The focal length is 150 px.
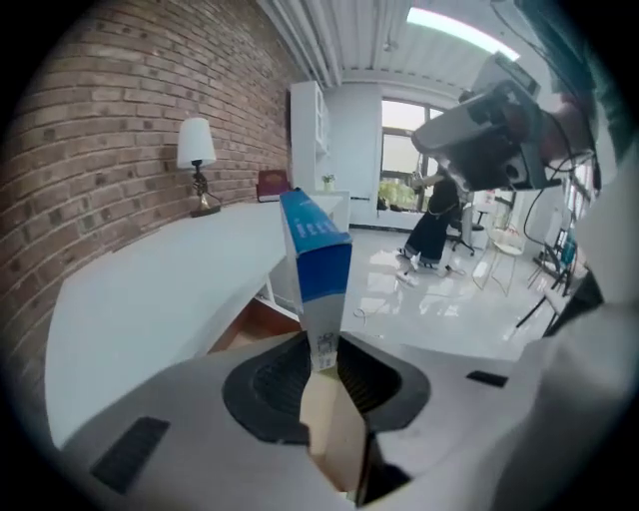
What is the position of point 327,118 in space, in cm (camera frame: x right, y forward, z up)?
(10.0, 170.8, 199.6)

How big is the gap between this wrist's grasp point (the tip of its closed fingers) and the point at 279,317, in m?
0.226

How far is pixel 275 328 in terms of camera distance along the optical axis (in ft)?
1.045

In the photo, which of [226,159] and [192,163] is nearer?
[192,163]

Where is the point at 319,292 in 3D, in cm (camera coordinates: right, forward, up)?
(0.0, 7.1, -1.8)

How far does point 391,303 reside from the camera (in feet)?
3.370

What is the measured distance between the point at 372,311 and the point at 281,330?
32.62 inches

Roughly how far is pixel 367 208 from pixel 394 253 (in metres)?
1.069

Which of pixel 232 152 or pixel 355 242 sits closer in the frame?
pixel 232 152

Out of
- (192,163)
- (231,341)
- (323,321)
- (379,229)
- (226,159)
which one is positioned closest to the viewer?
(323,321)

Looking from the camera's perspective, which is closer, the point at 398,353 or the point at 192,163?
the point at 398,353

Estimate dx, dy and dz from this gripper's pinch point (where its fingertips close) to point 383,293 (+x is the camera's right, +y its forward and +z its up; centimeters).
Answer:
(49.4, 102.1, -24.5)

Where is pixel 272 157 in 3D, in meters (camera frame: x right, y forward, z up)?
(-0.418, 1.114, 0.852)

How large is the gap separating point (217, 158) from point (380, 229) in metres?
2.528

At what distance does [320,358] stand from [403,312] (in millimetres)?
1063

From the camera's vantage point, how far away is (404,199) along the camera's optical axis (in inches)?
93.94

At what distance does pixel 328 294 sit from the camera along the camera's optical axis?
7.3 cm

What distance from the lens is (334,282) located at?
70mm

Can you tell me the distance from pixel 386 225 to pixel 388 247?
76.1cm

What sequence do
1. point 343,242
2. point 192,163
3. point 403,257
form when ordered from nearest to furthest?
1. point 343,242
2. point 192,163
3. point 403,257

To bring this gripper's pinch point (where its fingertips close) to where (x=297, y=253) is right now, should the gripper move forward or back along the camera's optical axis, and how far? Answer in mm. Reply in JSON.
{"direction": "back", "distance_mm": 51}

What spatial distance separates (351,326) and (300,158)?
1.545m

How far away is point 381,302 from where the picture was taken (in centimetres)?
104.7

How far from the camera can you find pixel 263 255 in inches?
8.12

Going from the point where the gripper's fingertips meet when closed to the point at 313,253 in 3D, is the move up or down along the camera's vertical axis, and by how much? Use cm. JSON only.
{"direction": "up", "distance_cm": 5.5}

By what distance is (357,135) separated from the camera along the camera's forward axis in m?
2.021

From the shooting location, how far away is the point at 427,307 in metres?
0.945
